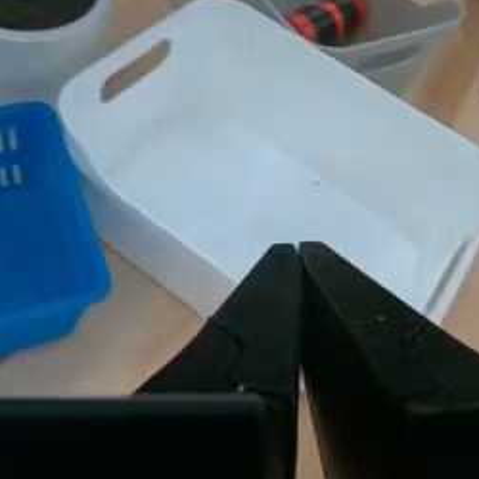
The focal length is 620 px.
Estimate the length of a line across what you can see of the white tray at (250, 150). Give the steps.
Physical size ≈ 15.2 cm
Edge pixels: (189, 306), (338, 64)
Apparent size = √((338 - 189)² + (306 - 64)²) = 284 px
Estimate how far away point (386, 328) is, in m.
0.073
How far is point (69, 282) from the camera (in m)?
0.306
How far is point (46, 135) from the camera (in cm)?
30.5
